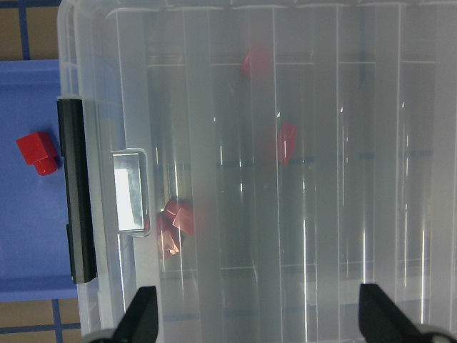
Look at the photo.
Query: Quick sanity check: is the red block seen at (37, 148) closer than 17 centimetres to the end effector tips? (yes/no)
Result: No
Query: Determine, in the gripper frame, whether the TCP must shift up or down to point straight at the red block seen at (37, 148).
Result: Up
